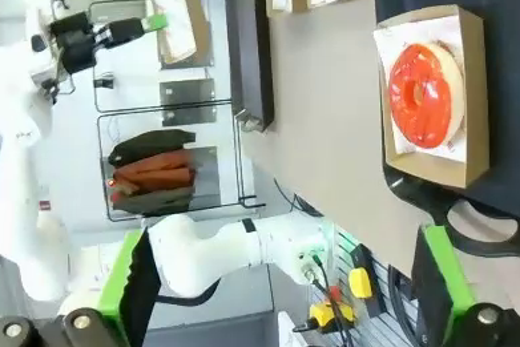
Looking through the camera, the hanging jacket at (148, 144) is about 425.9 centimeters away.
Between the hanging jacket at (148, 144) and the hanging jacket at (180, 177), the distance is 41.7 centimeters.
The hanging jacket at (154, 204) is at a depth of 424.9 centimeters.
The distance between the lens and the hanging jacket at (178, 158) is 431.2 centimeters.
